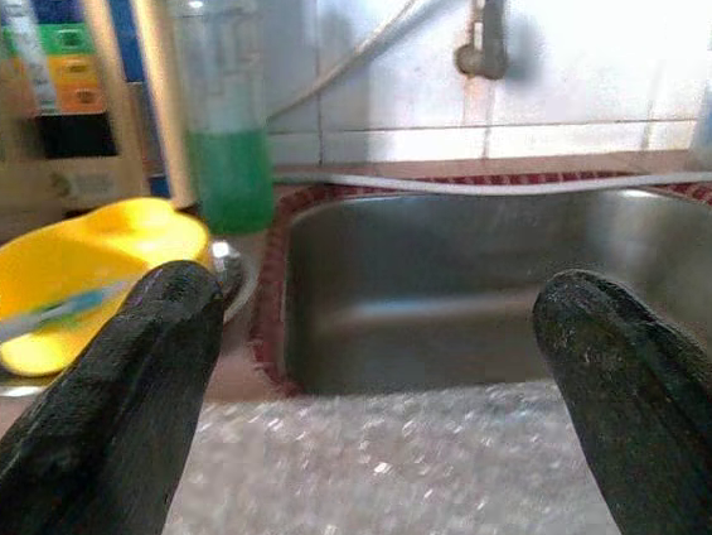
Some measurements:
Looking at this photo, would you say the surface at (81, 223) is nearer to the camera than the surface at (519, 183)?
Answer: Yep
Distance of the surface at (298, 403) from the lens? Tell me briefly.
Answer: About 8.4 inches from the camera.
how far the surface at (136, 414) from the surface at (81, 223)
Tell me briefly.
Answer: Roughly 10.6 inches.
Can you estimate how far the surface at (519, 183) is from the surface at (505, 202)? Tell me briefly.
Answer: ~1.0 inches
